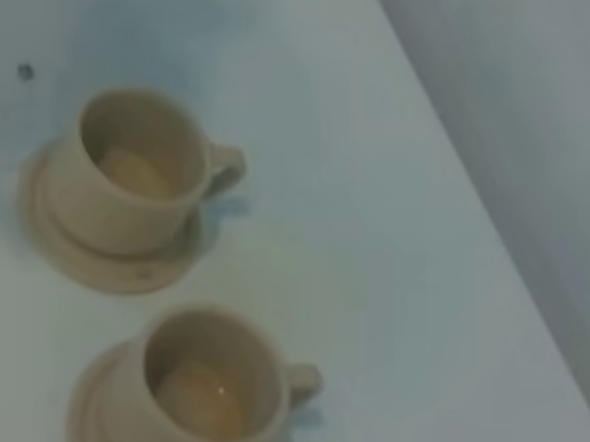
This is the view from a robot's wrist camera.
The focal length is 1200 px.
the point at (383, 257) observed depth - 52.4 centimetres
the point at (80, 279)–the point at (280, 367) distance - 8.6 centimetres
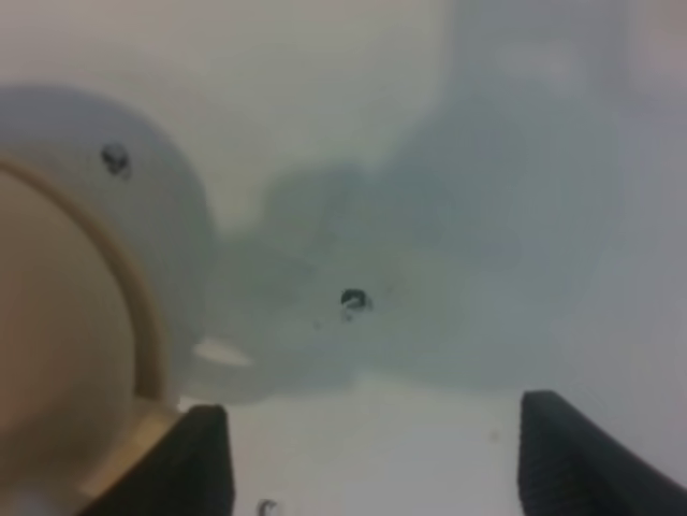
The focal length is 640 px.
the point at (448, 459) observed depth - 18.0 centimetres
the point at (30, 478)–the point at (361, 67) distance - 13.0 centimetres
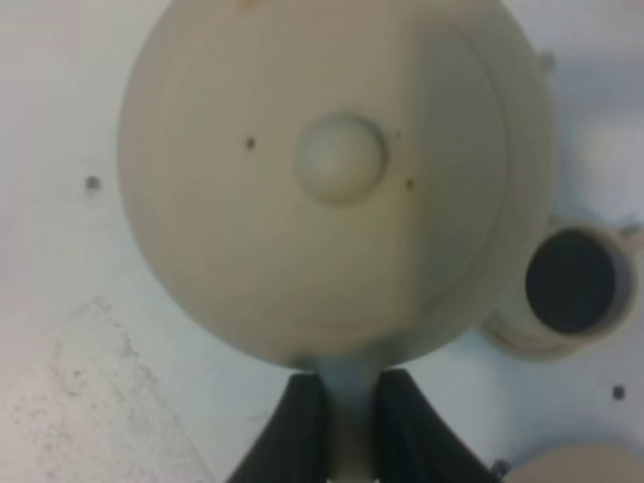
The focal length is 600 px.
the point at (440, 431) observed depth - 9.1 centimetres
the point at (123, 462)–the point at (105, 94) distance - 16.4 centimetres
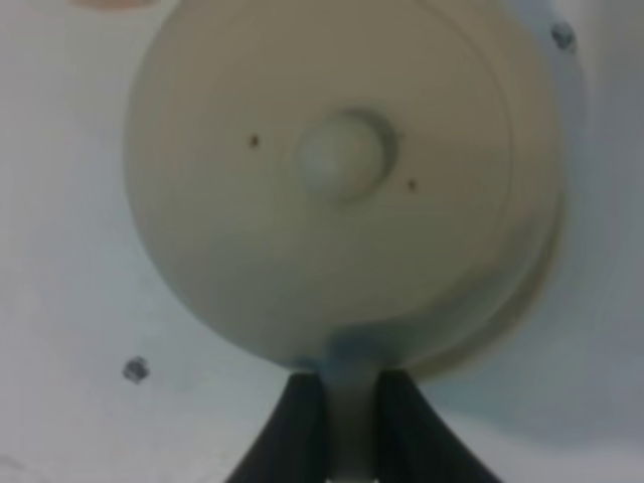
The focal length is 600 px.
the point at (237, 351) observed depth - 18.5 centimetres
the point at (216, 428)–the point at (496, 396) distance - 8.3 centimetres
